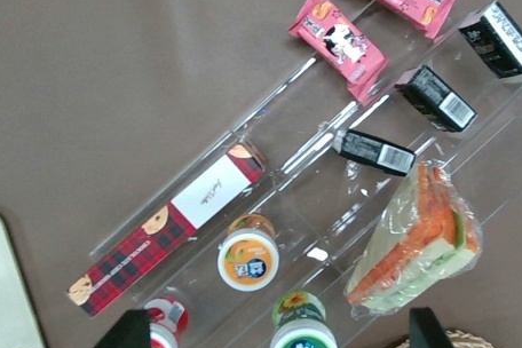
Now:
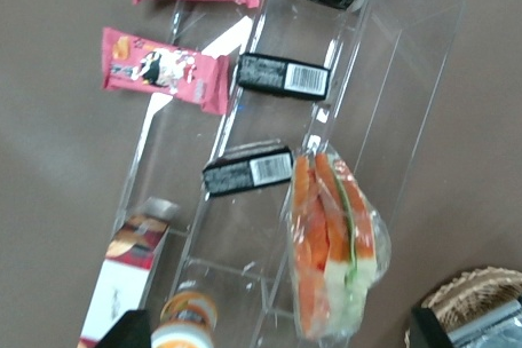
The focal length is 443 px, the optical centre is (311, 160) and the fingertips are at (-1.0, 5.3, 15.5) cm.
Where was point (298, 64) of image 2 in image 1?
[457, 96]
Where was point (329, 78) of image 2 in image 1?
[472, 118]
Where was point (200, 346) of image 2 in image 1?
[273, 258]
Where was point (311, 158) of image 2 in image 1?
[429, 167]
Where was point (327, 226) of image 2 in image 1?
[444, 215]
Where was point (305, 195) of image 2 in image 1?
[425, 187]
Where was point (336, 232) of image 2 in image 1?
[450, 222]
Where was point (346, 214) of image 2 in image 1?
[457, 214]
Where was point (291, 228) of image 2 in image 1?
[398, 208]
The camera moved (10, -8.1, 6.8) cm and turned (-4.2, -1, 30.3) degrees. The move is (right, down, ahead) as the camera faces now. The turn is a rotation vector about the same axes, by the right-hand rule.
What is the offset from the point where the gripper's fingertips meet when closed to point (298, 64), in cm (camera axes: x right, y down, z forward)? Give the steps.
In image 1: (457, 96)
Lens distortion: small
With the camera's turn undone = (457, 96) rotated by (4.2, 1, -30.3) degrees = (406, -6)
Shift in x = 406 - 298 = 108 px
Pixels from centre = 406 - 311 = 95 px
Depth = (focal length * move right - pixels from centre * move ahead) / shift = (443 * 10 - 95 * 6.8) / 108 = (4430 - 646) / 108 = 3784 / 108 = 35.0 cm
Right of the camera = (x - centre x) * depth / focal length = (298 - 311) * 35.0 / 443 = -1.0 cm
Down from the camera = (y - centre y) * depth / focal length = (64 - 160) * 35.0 / 443 = -7.6 cm
From the fingertips = (right, down, depth) - fingertips = (-1.0, -7.6, 35.0) - (-1.0, 5.3, 15.5) = (0.0, -12.9, 19.5) cm
Is that point where the fingertips would close? no
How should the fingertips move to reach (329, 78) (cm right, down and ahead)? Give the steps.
In image 1: (472, 118)
Lens distortion: small
With the camera's turn undone = (472, 118) rotated by (4.2, 1, -30.3) degrees = (430, 6)
Shift in x = 430 - 329 = 101 px
Pixels from centre = 430 - 311 = 119 px
Depth = (focal length * move right - pixels from centre * move ahead) / shift = (443 * 10 - 119 * 6.8) / 101 = (4430 - 809.2) / 101 = 3620.8 / 101 = 35.8 cm
Right of the camera = (x - centre x) * depth / focal length = (329 - 311) * 35.8 / 443 = 1.5 cm
Down from the camera = (y - centre y) * depth / focal length = (78 - 160) * 35.8 / 443 = -6.6 cm
From the fingertips = (right, down, depth) - fingertips = (1.5, -6.6, 35.8) - (-1.0, 5.3, 15.5) = (2.5, -11.9, 20.3) cm
Is that point where the fingertips would close? no
